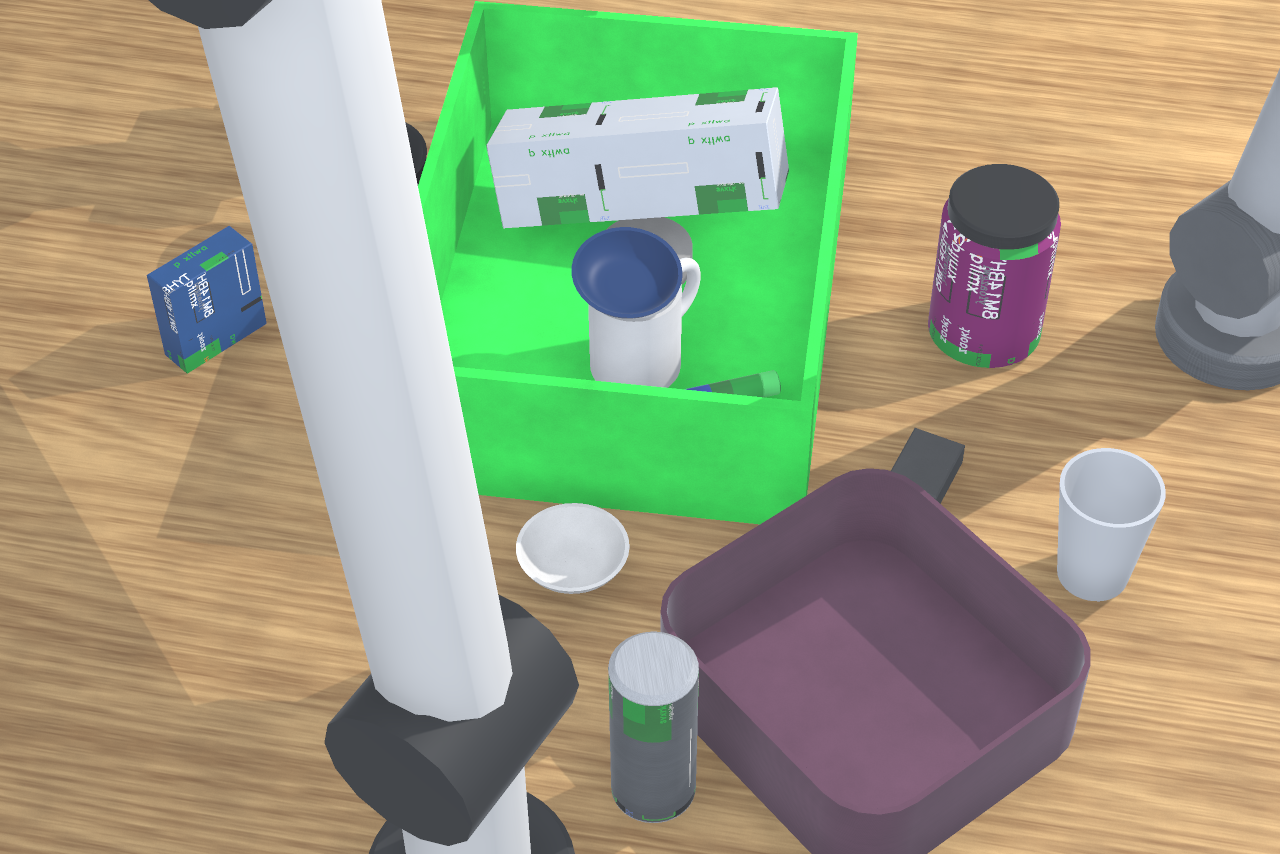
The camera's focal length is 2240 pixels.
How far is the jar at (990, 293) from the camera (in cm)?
164.4
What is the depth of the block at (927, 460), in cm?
157.2
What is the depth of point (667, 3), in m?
1.950
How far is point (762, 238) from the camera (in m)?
1.745
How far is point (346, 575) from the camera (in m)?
1.114
